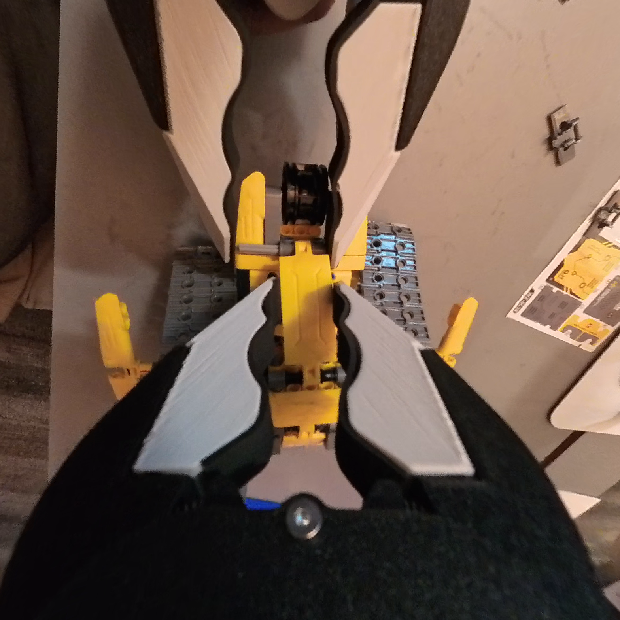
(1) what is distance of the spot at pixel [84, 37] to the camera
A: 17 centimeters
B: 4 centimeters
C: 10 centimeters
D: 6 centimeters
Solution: A
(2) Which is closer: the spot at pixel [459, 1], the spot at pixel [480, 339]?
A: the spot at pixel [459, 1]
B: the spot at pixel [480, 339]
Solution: A
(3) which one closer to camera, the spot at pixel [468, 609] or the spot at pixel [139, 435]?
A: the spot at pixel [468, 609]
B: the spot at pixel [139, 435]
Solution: A
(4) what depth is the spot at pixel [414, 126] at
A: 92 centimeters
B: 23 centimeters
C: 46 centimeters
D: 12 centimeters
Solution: D
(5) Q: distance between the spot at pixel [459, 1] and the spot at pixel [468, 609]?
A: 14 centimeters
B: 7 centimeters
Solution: A
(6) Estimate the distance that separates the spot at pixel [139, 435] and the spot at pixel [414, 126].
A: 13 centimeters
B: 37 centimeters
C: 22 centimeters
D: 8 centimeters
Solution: A
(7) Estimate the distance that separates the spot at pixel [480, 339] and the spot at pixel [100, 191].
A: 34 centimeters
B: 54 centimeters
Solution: A
